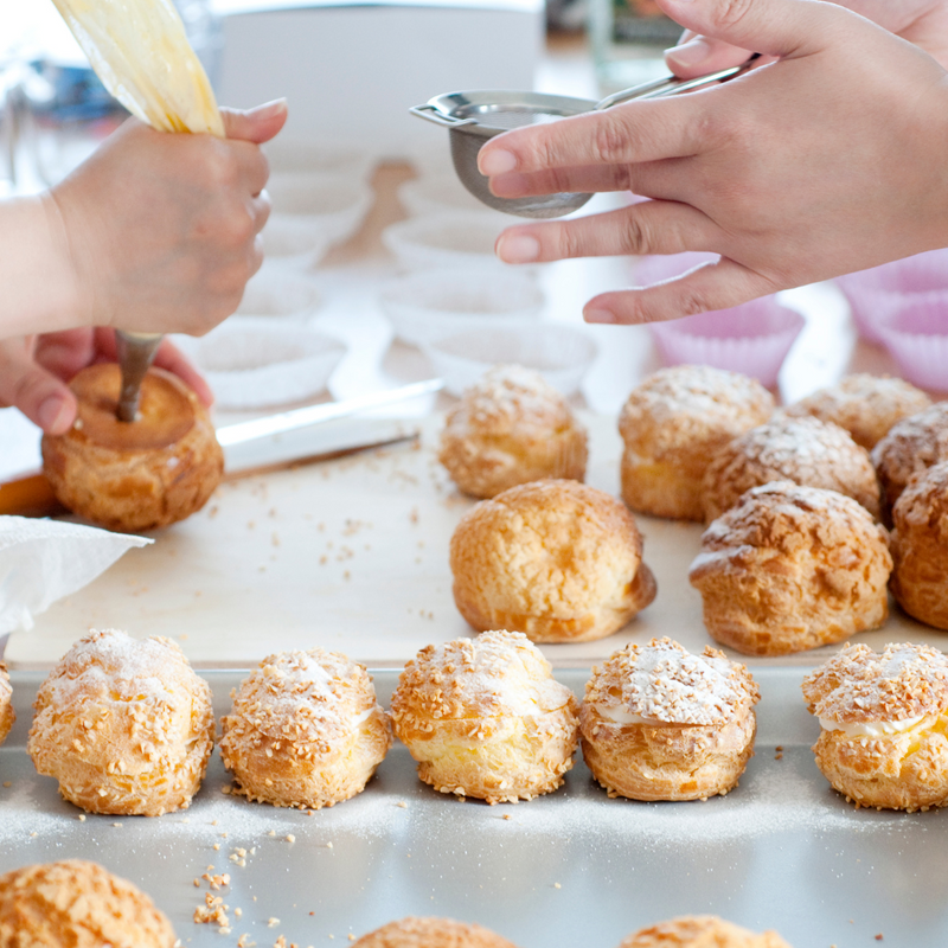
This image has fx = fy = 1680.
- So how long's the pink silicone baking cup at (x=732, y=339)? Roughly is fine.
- approximately 0.07 meters
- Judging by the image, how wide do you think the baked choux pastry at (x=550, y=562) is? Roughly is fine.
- approximately 0.07 meters
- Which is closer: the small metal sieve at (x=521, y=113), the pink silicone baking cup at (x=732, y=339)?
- the small metal sieve
